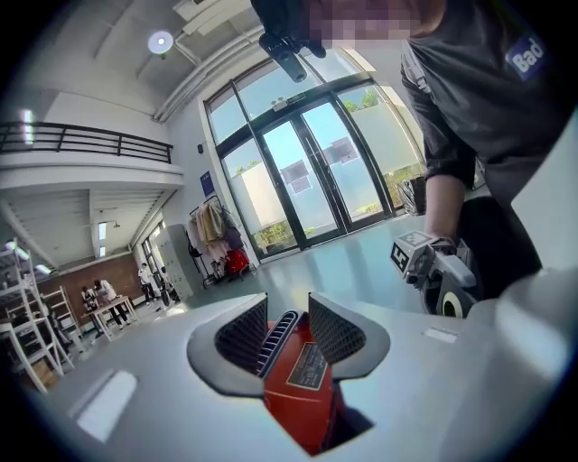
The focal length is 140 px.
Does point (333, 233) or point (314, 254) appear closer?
point (314, 254)

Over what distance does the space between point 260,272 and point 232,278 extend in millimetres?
588

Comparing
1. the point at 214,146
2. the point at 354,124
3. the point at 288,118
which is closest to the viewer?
the point at 354,124

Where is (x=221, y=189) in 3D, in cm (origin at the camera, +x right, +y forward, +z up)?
(-128.2, 239.0, 73.7)

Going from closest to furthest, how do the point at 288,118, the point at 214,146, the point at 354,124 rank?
the point at 354,124 → the point at 288,118 → the point at 214,146

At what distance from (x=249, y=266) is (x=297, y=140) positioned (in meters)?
2.395

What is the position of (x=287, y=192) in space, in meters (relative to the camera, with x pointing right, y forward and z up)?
(-0.025, 2.376, 0.624)

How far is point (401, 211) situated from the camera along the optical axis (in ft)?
6.176

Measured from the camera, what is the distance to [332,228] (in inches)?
89.56

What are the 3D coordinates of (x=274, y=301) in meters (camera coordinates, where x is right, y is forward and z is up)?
(-0.138, 1.157, -0.685)

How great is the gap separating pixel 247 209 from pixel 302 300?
6.921 ft

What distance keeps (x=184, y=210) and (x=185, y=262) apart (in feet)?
3.885

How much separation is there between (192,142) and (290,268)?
3373 millimetres

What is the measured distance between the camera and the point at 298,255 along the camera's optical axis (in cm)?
223.4

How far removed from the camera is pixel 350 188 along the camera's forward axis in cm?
208.5

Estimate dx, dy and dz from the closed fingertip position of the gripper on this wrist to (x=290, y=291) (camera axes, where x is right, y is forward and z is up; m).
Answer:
(0.004, 1.141, -0.564)

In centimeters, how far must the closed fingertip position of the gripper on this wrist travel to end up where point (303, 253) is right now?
220.4

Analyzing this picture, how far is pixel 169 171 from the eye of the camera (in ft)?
7.448

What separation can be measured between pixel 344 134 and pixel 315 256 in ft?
6.756

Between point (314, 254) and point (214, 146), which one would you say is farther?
point (214, 146)

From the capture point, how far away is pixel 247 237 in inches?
105.40

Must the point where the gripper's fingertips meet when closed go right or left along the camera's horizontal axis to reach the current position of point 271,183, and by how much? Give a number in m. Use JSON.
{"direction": "left", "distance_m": 0.334}

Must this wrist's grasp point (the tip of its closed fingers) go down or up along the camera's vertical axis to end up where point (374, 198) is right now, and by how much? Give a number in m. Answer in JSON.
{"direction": "up", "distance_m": 0.542}

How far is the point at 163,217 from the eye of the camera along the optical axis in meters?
3.005

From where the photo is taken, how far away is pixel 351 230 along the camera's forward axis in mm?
2184

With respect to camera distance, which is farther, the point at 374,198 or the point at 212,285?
the point at 212,285

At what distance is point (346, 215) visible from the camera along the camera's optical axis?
2172mm
